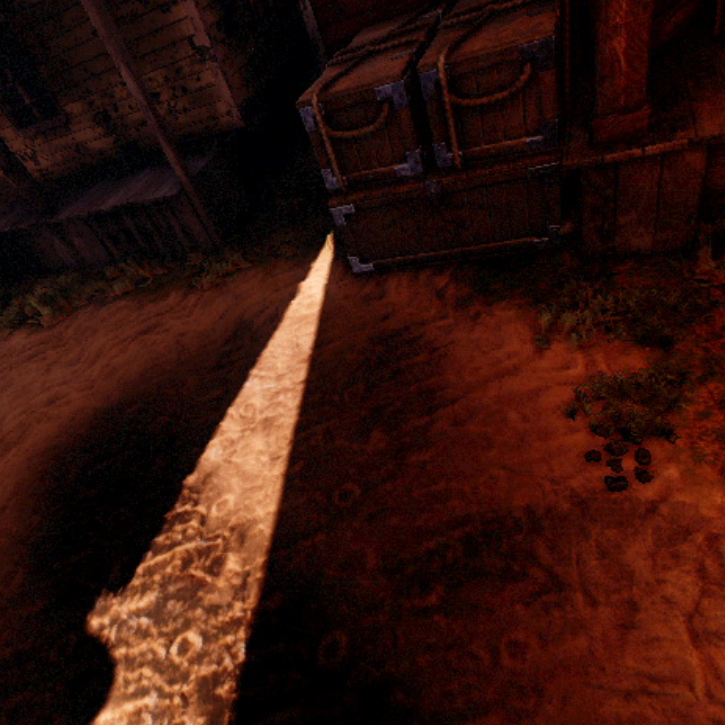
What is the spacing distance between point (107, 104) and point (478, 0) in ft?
20.0

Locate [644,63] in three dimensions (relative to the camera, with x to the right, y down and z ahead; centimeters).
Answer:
(181, -195, 350)

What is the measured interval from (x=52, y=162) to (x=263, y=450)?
8504 mm

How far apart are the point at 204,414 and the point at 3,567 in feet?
6.83

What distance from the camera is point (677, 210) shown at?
4.07m

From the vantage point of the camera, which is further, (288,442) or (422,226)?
(422,226)

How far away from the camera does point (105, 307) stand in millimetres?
6854

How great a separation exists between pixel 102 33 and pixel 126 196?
217cm

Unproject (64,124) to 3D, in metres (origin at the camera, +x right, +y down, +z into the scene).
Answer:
(-5.22, -4.16, 8.32)

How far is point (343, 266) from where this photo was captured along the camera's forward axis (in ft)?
18.7

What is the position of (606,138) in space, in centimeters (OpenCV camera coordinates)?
(174, -162, 386)

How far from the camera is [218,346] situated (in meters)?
5.32

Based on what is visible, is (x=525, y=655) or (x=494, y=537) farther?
(x=494, y=537)

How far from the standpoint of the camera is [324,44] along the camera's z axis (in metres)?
6.50

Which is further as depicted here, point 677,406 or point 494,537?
point 677,406

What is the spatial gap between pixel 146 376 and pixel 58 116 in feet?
20.0

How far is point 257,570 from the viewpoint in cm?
329

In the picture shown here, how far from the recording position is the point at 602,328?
3972 millimetres

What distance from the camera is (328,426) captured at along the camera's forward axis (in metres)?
4.02

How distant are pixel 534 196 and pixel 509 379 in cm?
174

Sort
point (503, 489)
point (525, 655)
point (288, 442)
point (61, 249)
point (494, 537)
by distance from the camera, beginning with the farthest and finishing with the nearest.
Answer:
1. point (61, 249)
2. point (288, 442)
3. point (503, 489)
4. point (494, 537)
5. point (525, 655)

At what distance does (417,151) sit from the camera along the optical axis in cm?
447

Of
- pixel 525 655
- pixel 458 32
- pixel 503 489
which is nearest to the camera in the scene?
pixel 525 655
